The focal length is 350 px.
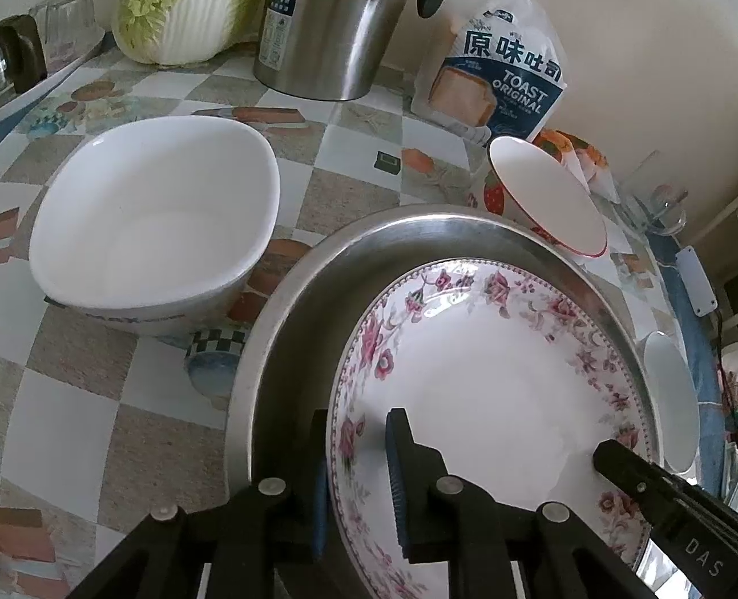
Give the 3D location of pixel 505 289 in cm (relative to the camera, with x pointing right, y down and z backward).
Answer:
(7.0, -0.6, -17.1)

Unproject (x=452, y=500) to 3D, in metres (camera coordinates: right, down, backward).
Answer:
(0.020, 0.046, -0.069)

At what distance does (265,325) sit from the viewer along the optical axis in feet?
0.36

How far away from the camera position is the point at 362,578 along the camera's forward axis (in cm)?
7.8

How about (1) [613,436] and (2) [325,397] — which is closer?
(2) [325,397]

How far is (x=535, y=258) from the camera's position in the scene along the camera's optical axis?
0.18m

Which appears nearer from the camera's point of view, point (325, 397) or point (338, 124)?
point (325, 397)

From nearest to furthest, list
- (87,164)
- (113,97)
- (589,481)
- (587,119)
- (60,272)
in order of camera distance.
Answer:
(60,272)
(87,164)
(589,481)
(113,97)
(587,119)

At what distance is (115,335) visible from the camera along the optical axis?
0.465 feet

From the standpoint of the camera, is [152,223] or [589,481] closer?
[589,481]

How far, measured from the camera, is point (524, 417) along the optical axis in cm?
15.6

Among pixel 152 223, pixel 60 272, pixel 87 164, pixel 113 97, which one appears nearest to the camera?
pixel 60 272

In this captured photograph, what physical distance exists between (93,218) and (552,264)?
0.826 feet

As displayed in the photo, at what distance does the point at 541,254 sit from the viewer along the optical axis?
18.2 centimetres

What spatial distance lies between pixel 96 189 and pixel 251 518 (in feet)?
0.55

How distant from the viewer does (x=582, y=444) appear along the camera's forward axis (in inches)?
6.10

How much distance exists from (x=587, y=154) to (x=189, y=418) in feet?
1.65

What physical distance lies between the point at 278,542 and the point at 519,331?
15.6cm

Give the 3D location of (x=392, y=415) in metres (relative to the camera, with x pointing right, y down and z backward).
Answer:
(0.008, 0.039, -0.114)

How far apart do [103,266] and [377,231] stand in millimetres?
145

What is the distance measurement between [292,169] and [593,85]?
1.467ft

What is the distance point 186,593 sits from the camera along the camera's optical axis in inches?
1.79

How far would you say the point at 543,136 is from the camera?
33.6cm
